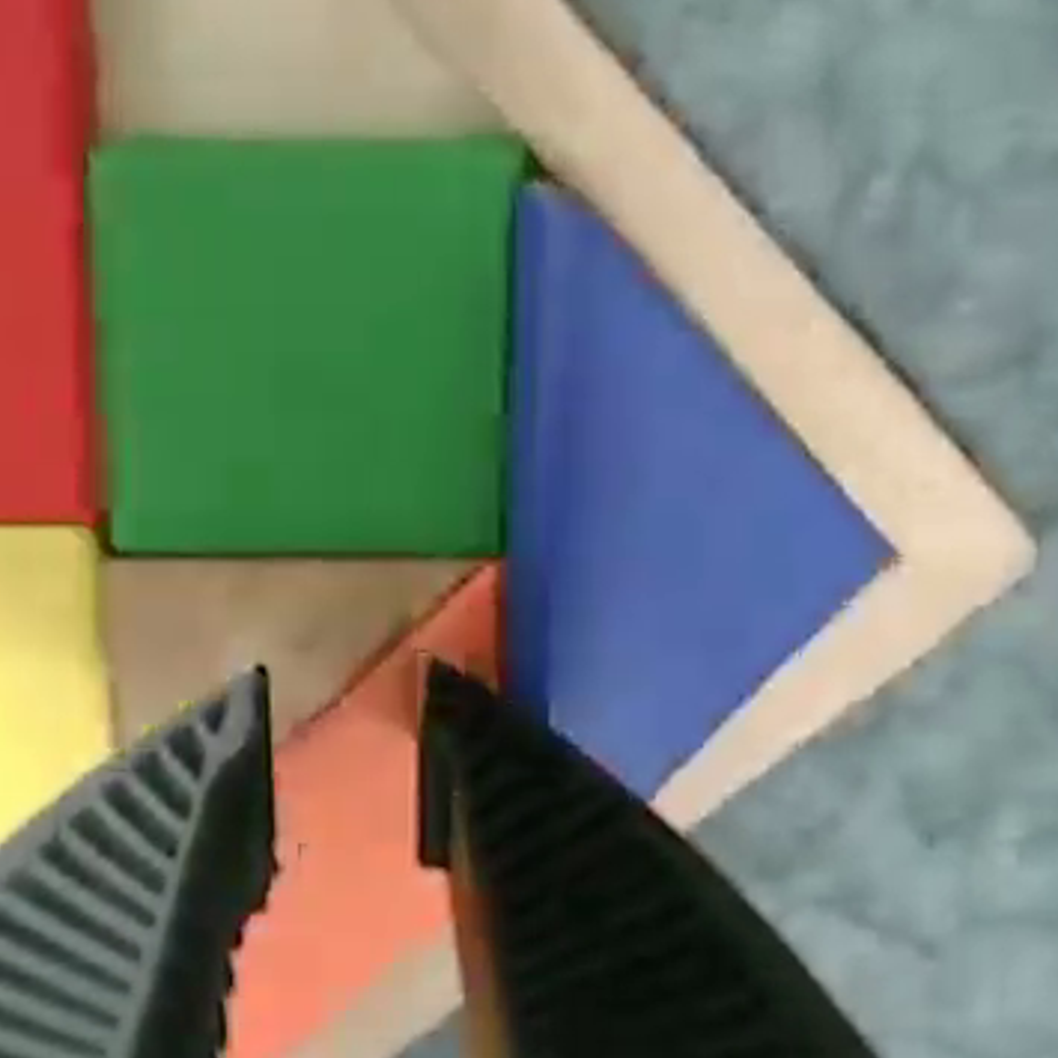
Query: Judging by the image, how wide do you think the green square is?
Result: 3.4 centimetres
Query: Distance of the dark blue triangle from the lens?
Result: 12.0 centimetres
Query: How far is the green square from where the picture was taken?
Result: 11.2 centimetres
Query: Give an estimate of the distance between the dark blue triangle at <686, 543> and the green square at <302, 290>.
Result: 4.0 centimetres
